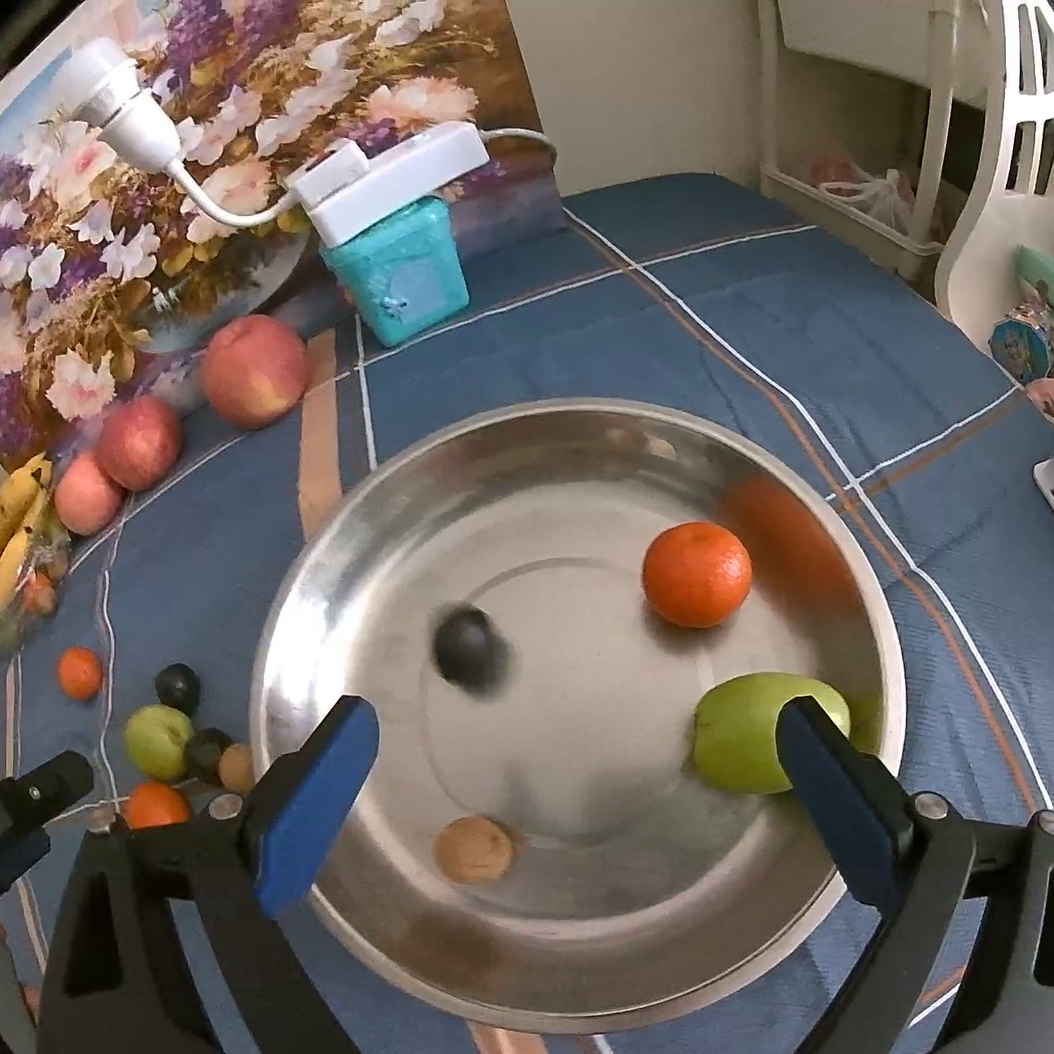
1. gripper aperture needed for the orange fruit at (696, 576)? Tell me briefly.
Just about 3.9 cm.
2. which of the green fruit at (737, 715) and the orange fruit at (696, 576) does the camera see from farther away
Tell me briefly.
The orange fruit, by depth.
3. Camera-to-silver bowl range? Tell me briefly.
Maybe 14.3 cm.
